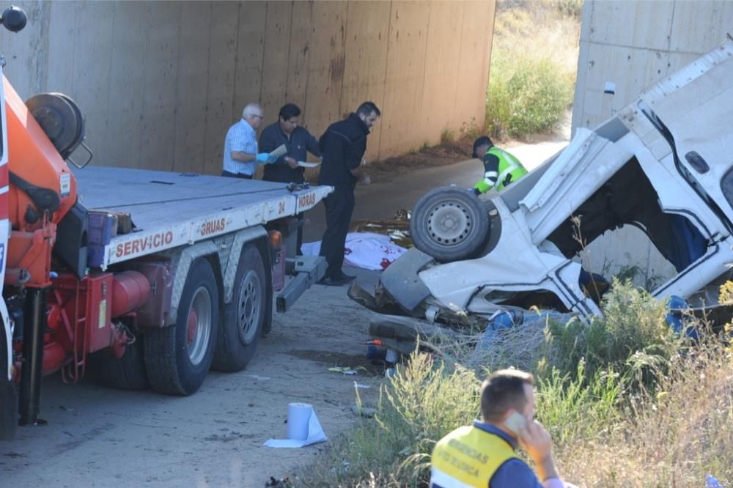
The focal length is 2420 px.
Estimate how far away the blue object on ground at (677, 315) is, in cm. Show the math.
Edges: (674, 295), (688, 336)
Real size ~ 28.5 cm
Apparent size = sqrt((688 - 674)**2 + (336 - 295)**2) = 43 px
Distance from the camera = focal length * real size / apparent size = 2420 * 28.5 / 43 = 1604.0 cm
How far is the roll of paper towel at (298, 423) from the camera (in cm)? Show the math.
Edges: (300, 402), (300, 440)
Real size ~ 22.4 cm
Apparent size = 440 - 402 = 38 px
Distance from the camera = focal length * real size / apparent size = 2420 * 22.4 / 38 = 1426.5 cm
